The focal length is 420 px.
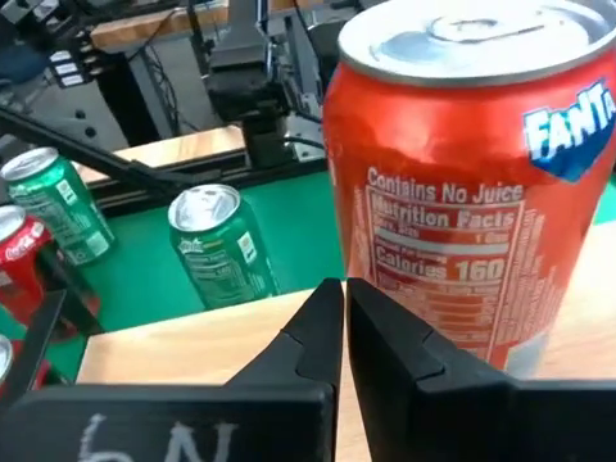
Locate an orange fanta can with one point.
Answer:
(475, 180)

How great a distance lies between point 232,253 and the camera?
29.6 cm

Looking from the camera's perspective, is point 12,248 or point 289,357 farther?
point 12,248

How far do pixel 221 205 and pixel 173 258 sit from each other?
0.183 m

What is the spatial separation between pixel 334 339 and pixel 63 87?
5.760 feet

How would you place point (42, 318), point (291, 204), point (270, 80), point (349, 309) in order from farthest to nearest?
point (291, 204) > point (270, 80) > point (42, 318) > point (349, 309)

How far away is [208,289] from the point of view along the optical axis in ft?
1.028

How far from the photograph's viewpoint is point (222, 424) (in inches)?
1.41

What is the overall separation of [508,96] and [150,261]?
43.3cm

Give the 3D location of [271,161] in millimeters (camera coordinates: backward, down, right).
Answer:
(-519, -87, -45)

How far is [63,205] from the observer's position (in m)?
0.412

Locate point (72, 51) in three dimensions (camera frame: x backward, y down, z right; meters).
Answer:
(-1.410, -0.612, -0.803)

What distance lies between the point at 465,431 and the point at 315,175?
0.489 m

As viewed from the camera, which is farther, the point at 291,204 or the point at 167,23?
the point at 167,23

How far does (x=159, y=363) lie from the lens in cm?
18.2

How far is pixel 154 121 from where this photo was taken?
152.2 centimetres

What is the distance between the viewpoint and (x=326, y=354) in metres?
0.066

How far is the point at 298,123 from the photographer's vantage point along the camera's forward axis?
0.561m
